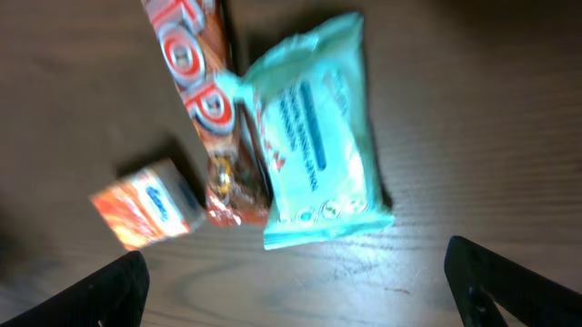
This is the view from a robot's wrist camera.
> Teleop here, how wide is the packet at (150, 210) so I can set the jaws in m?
0.07
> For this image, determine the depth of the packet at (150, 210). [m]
0.21
